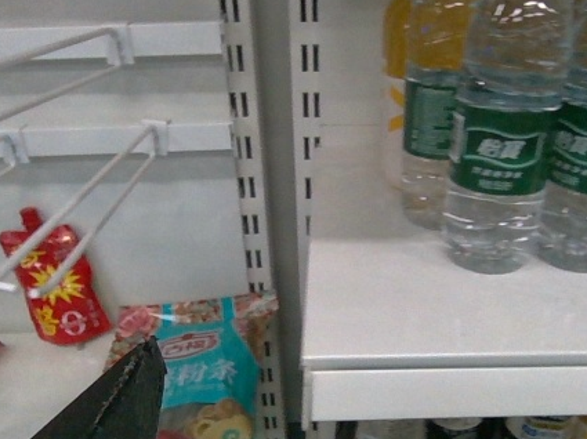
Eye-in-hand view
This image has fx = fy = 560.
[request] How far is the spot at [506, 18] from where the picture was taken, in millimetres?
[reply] 307 mm.
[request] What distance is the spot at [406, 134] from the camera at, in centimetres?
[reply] 41.8 cm.
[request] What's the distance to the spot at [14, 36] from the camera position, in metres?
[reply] 0.537 m.
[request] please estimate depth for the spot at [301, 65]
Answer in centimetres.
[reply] 57.5 cm.
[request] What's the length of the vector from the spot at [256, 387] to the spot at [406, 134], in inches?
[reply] 12.6 in.
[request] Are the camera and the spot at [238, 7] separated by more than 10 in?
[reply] Yes.
